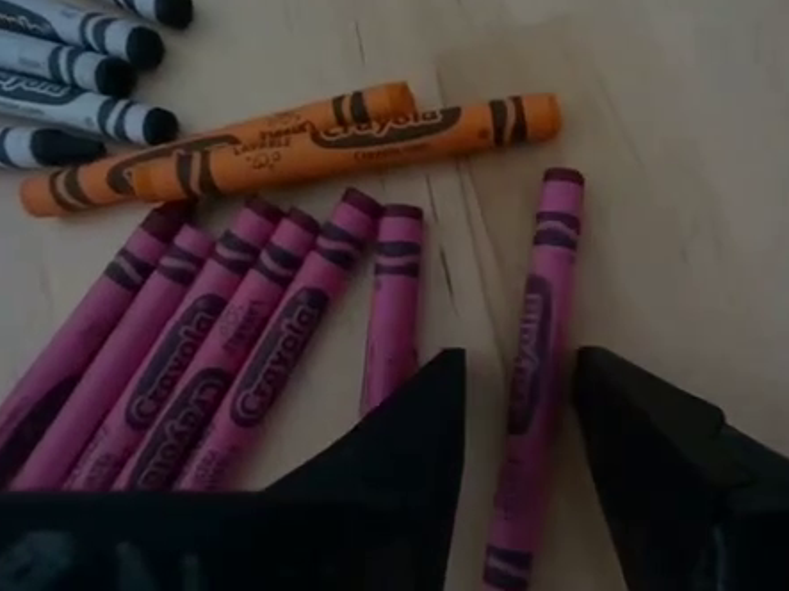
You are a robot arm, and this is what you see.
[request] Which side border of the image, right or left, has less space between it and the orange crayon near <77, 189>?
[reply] left
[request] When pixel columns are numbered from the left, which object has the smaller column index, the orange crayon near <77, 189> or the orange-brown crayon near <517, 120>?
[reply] the orange crayon
